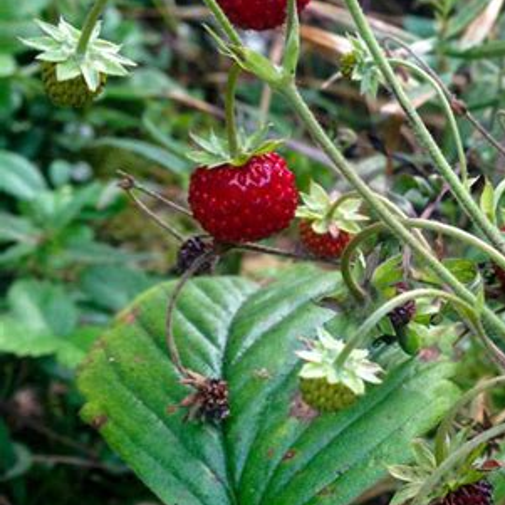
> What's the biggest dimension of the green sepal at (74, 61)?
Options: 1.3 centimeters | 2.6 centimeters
1.3 centimeters
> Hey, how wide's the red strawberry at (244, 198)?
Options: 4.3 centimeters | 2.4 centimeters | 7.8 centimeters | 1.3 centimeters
1.3 centimeters
